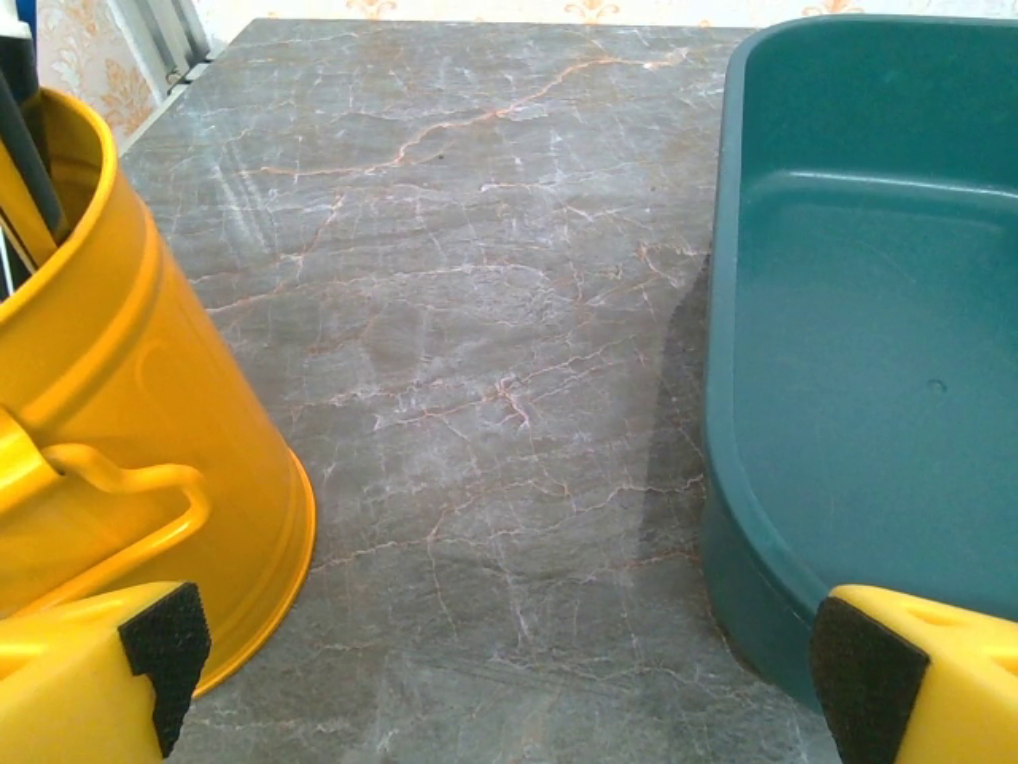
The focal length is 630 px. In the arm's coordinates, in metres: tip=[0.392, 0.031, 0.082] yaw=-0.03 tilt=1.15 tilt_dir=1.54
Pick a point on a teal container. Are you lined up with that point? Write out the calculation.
Teal container: at (861, 428)
Where the gripper would land if lowered vertically: (515, 722)
Offset right in the image ~ 0.109 m
Offset up in the image ~ 0.079 m
Image right, in the arm's axes = (cos(yaw), sin(yaw)) = (cos(-0.03), sin(-0.03)) = (1.000, -0.030)
Image up, in the arm's axes = (-sin(yaw), cos(yaw)) = (0.030, 1.000)
Move = offset right * image right + offset up * image up = 0.109 * (1.000, -0.030) + 0.079 * (0.030, 1.000) = (0.111, 0.076) m
New position = tip + move = (0.392, 0.031) + (0.111, 0.076) = (0.503, 0.107) m
Length of the move = sqrt(0.111**2 + 0.076**2) = 0.135 m
Lined up (within 0.02 m)? 0.135 >= 0.02, so no
